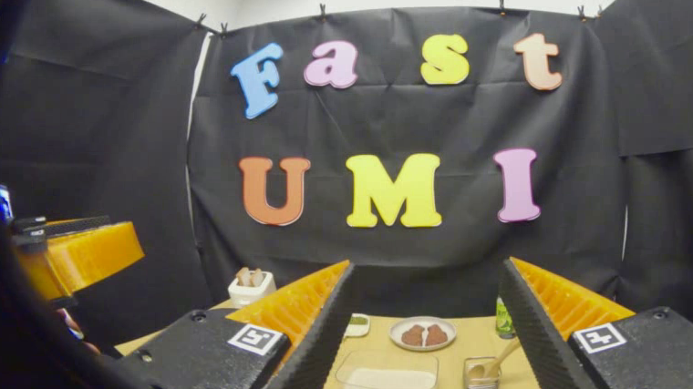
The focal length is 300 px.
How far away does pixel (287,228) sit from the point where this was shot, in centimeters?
119.7 cm
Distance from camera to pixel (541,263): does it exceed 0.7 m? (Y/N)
Y
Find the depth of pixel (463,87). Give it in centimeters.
103.4 cm
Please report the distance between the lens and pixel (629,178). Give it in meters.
0.749 m
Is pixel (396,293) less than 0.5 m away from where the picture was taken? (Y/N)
N
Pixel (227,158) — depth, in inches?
48.2 in
